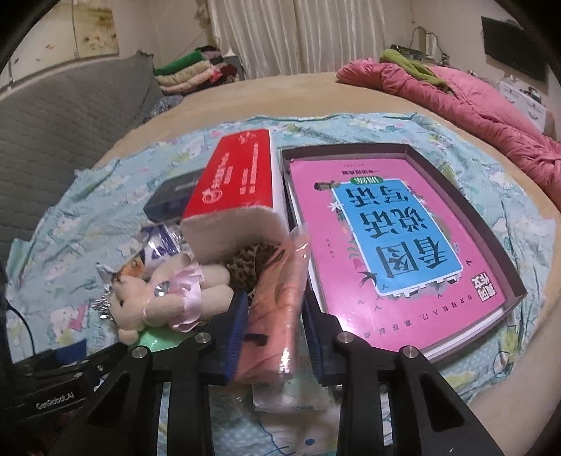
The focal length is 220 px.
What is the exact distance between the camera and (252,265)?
157 mm

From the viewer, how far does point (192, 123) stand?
2.040 feet

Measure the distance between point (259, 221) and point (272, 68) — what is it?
9.321 ft

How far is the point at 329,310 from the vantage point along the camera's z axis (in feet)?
0.544

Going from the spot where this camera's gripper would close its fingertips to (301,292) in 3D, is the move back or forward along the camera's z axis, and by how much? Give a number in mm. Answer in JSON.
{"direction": "back", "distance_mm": 24}

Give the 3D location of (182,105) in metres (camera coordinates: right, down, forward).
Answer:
(-0.556, -0.796, 1.011)

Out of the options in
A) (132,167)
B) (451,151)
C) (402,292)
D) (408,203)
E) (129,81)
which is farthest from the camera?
(129,81)

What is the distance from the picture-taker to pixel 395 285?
0.171 m

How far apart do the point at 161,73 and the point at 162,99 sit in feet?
1.258

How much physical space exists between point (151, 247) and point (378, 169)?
12.67 inches

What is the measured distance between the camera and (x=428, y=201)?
0.784 feet

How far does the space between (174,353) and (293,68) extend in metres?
2.980

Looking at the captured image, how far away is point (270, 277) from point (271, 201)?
0.054 m

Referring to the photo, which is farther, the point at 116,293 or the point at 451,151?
the point at 451,151

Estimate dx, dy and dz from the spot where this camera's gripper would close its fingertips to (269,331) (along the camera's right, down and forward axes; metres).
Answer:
(-0.004, 0.004, -0.038)

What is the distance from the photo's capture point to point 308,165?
30.8 centimetres

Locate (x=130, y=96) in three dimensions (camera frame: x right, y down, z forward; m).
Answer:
(-0.910, -0.893, 0.894)

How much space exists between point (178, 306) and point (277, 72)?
2.902 metres

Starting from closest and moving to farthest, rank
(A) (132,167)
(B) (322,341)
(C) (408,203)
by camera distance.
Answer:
(B) (322,341) < (C) (408,203) < (A) (132,167)

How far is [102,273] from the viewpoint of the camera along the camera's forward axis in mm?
187

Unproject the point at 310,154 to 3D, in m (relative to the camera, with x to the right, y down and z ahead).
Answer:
(0.052, -0.131, 0.310)

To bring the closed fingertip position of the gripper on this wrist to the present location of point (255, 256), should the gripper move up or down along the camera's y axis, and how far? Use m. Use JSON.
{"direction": "up", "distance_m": 0.025}

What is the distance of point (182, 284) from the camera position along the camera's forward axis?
0.136 metres

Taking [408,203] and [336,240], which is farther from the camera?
[408,203]

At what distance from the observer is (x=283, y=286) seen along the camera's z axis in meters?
0.108

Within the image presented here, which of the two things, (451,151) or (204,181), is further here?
(451,151)

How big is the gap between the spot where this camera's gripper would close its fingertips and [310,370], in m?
0.047
